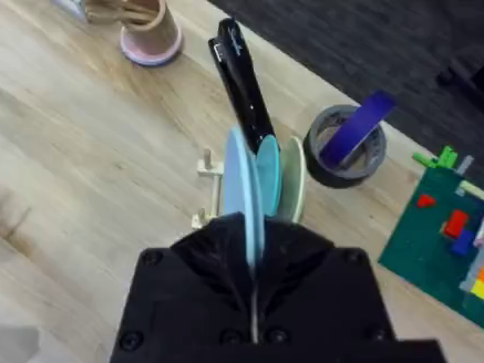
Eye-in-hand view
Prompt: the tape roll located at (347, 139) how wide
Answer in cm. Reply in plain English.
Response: The tape roll located at (347, 139) measures 2.7 cm across.

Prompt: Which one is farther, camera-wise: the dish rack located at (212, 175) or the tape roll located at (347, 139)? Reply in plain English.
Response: Of the dish rack located at (212, 175) and the tape roll located at (347, 139), the one with the larger depth is the dish rack.

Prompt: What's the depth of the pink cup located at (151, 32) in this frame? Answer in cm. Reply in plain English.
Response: In this image, the depth of the pink cup located at (151, 32) is roughly 48.3 cm.

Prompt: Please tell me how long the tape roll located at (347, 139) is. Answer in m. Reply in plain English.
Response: The overall length of the tape roll located at (347, 139) works out to 0.095 m.

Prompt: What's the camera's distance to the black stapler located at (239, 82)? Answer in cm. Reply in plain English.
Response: Looking through the camera, the black stapler located at (239, 82) is about 48.1 cm away.

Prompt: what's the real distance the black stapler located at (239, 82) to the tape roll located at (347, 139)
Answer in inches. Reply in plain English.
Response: The distance separating the black stapler located at (239, 82) and the tape roll located at (347, 139) is roughly 6.1 in.

